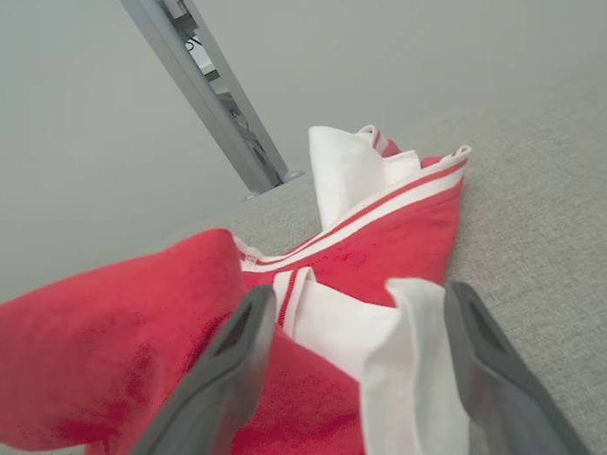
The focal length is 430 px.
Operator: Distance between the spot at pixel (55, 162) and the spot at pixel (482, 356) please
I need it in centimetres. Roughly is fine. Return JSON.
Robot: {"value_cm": 69}
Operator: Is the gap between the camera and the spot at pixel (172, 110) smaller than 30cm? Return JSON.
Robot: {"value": false}
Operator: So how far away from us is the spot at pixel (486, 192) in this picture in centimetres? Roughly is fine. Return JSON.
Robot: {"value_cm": 23}
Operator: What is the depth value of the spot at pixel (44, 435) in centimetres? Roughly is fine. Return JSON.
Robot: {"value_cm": 14}
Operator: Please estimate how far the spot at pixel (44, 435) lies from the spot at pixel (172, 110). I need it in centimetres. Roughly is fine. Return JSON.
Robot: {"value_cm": 53}
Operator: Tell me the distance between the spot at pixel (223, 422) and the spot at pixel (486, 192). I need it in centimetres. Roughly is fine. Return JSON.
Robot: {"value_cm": 20}
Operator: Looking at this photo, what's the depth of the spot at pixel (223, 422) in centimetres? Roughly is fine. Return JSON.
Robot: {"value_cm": 7}
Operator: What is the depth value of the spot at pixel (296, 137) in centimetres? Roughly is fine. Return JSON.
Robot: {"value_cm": 65}
